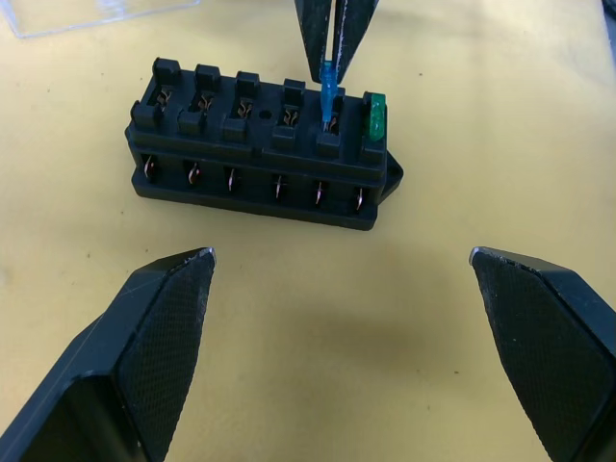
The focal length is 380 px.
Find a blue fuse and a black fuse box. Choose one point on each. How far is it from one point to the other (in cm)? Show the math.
Blue fuse: at (328, 71), depth ≈ 12.3 cm
Black fuse box: at (243, 143), depth ≈ 12.6 cm
Gap across the image ≈ 3.6 cm
Depth gap = 12.6 - 12.3 = 0.3 cm
Distance = sqrt(gap across the image^2 + depth gap^2) = sqrt(3.6^2 + 0.3^2) = 3.6 cm
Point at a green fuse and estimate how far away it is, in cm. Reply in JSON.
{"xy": [377, 108], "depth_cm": 12.9}
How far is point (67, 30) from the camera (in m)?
0.185
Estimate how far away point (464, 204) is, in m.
0.152
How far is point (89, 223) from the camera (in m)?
0.136
